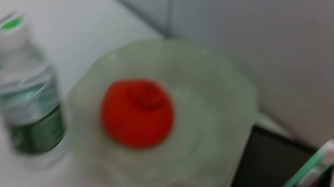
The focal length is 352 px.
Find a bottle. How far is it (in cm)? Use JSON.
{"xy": [25, 95], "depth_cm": 31.8}
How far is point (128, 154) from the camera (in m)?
0.401
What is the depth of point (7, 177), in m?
0.378
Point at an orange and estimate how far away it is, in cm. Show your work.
Pixel: (138, 112)
Opposite edges: (102, 113), (173, 113)
Size in the image = 173 - 102 = 71 px
Actual size ≈ 8.1 cm
Distance from the camera = focal length · actual size / size in the image = 352 · 8.1 / 71 = 40.2 cm
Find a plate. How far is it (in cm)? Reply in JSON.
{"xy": [216, 101], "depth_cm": 45.3}
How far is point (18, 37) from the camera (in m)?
0.289
